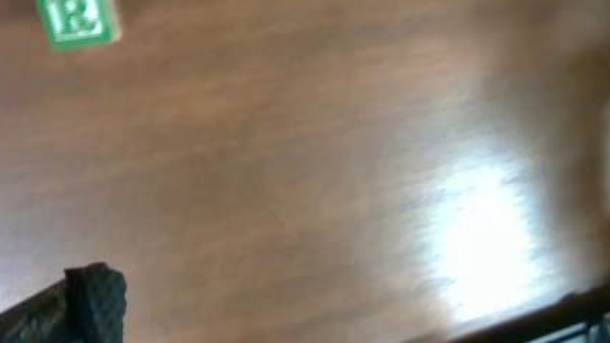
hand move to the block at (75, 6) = Left by 5.6in, then up by 0.8in, then forward by 6.7in.
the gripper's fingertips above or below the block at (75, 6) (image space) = Below.
